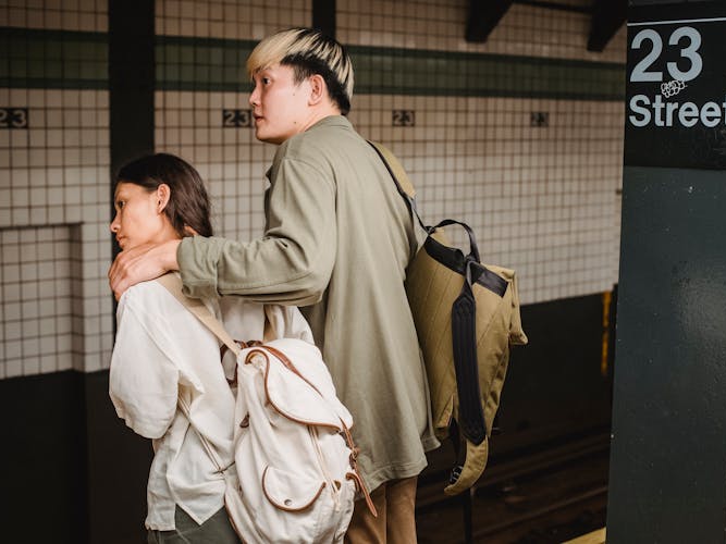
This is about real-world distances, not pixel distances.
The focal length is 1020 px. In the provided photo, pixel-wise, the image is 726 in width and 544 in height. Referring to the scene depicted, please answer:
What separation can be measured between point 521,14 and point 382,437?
4810 millimetres

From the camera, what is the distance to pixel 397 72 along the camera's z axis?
6383 millimetres

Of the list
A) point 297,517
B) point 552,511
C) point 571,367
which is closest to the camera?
point 297,517

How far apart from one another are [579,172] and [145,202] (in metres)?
5.51

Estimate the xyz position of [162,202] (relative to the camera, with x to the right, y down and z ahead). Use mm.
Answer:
(-528, -182, 2691)

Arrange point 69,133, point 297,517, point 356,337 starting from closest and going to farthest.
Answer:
point 297,517
point 356,337
point 69,133

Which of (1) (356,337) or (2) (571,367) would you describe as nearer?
(1) (356,337)

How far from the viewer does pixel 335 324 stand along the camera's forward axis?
9.62 ft

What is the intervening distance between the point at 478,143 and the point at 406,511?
4.13m

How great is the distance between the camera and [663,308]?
9.61ft

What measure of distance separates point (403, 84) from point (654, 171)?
3.67 meters

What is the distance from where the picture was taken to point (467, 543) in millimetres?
3494

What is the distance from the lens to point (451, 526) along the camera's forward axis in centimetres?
585

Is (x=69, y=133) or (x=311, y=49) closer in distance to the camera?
(x=311, y=49)

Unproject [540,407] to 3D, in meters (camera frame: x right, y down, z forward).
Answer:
(1.30, 1.00, 7.55)

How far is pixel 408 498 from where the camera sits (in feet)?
10.4

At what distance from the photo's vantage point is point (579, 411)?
7843mm

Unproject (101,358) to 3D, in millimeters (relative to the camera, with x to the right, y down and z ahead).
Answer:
(-1310, 434, 5117)

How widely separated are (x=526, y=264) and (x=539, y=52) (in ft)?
4.95

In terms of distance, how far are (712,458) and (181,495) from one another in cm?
146

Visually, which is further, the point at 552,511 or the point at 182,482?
the point at 552,511

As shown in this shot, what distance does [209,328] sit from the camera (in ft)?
8.25

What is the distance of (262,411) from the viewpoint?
242cm
